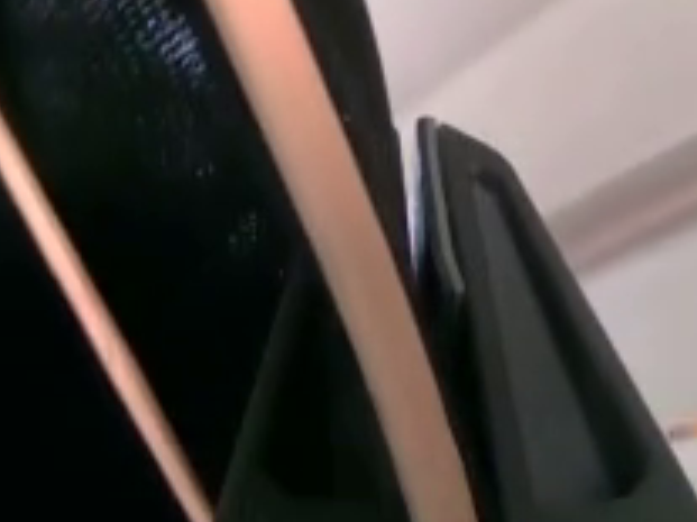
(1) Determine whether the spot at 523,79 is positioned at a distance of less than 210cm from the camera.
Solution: Yes.
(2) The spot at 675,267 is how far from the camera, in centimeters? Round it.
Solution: 99cm.
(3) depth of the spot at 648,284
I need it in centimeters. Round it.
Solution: 103cm.
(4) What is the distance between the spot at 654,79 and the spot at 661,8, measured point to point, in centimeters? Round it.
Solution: 7cm.
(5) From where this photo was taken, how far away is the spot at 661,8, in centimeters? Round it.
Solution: 91cm.
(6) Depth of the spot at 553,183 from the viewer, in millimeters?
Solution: 1061mm.
